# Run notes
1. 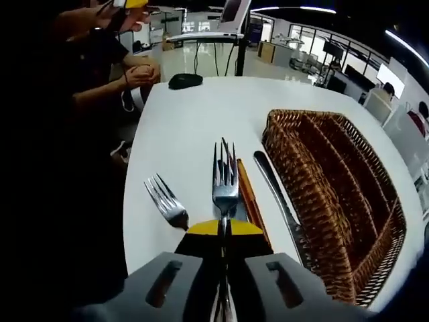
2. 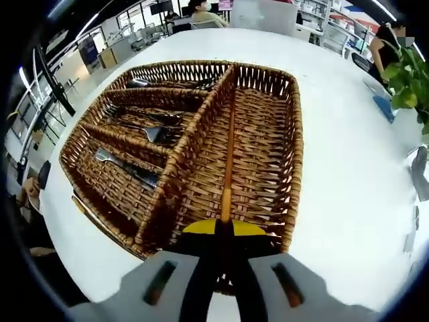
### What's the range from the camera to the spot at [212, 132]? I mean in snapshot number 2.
172 mm

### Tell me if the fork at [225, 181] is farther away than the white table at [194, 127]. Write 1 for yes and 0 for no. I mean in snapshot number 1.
0

